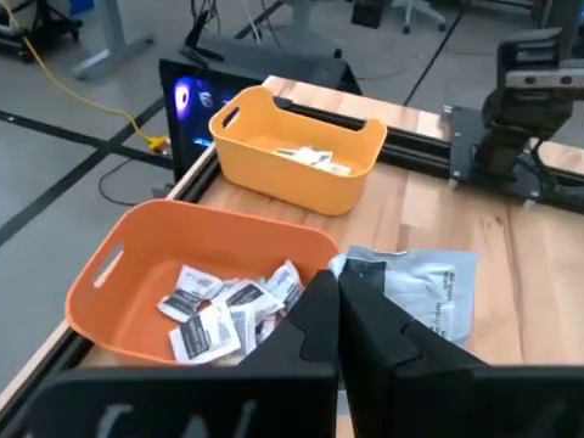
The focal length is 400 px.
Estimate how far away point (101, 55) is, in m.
2.386
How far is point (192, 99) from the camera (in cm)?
121.2
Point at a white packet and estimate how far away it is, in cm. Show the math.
Pixel: (203, 340)
Endpoints: (172, 349), (233, 324)
Size in pixels = √((233 − 172)² + (349 − 324)²) = 66 px
Real size ≈ 5.6 cm
Depth = focal length × real size ÷ size in pixels = 400 × 5.6 ÷ 66 = 33.9 cm
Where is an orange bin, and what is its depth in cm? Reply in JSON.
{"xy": [254, 128], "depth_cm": 57.8}
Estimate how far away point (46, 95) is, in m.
2.122
